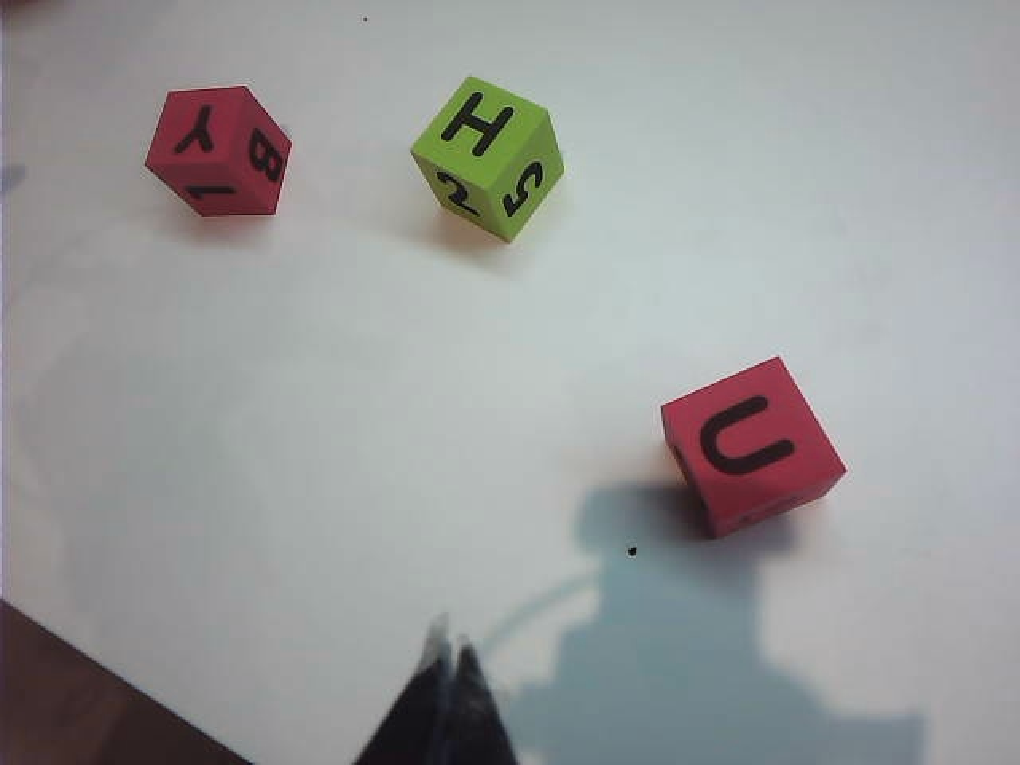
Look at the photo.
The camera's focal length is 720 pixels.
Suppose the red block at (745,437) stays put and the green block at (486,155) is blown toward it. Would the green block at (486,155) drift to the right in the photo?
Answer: Yes.
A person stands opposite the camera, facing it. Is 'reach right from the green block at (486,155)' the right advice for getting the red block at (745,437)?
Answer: No.
